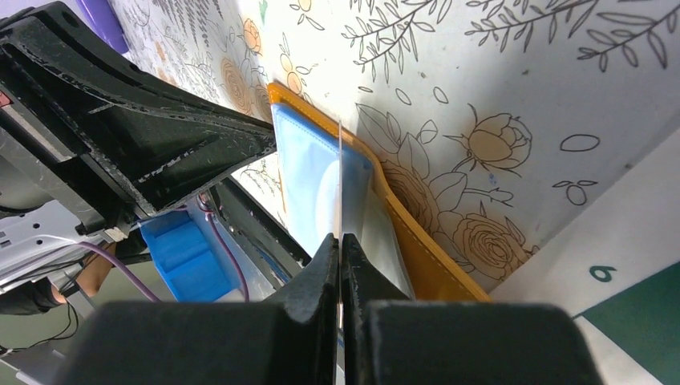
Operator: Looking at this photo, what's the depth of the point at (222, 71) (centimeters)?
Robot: around 23.6 centimeters
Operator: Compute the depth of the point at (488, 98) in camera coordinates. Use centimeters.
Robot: around 9.2 centimeters
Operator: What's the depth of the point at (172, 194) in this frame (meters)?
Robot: around 0.196 meters
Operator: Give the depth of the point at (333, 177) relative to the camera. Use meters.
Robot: around 0.164 meters
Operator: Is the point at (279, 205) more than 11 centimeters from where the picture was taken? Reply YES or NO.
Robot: YES
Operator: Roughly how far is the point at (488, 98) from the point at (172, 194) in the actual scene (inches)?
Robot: around 6.8 inches
